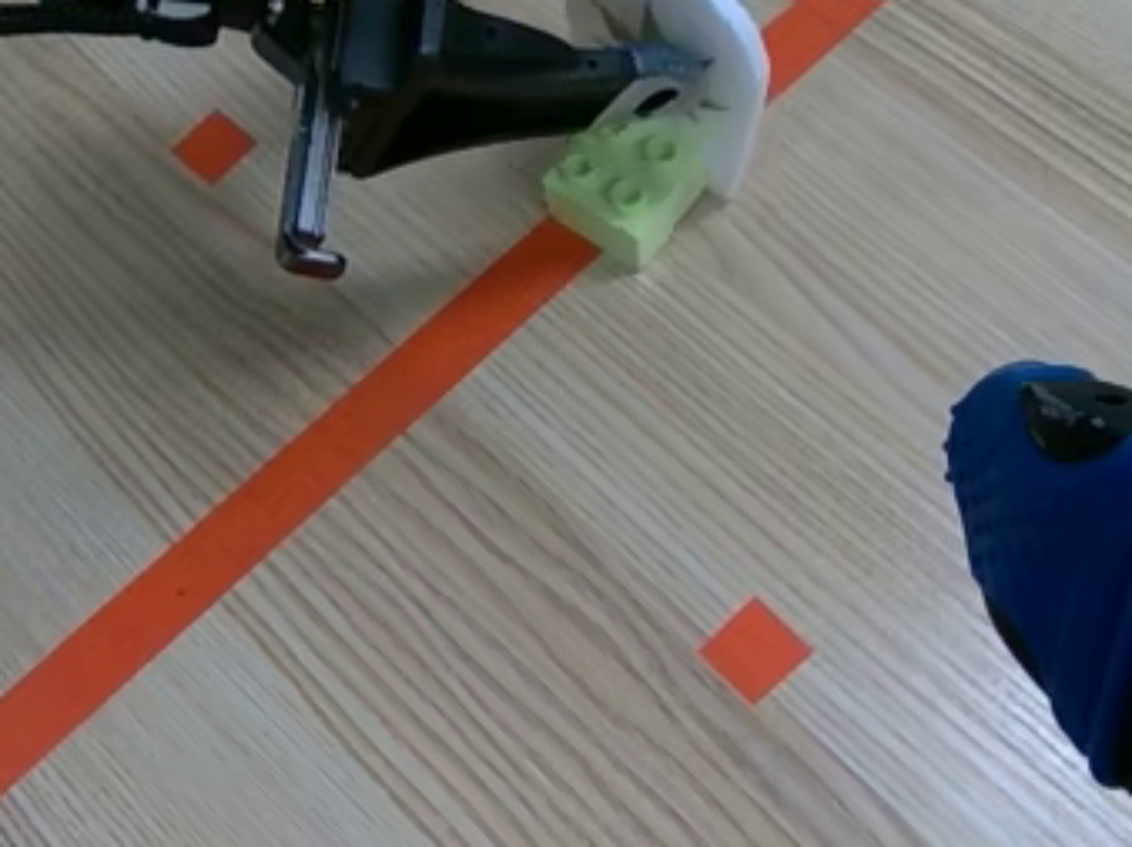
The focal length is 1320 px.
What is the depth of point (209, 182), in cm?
38.9
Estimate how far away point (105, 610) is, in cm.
33.3
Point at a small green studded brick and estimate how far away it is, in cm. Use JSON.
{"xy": [621, 189], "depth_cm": 35.2}
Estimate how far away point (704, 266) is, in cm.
36.5
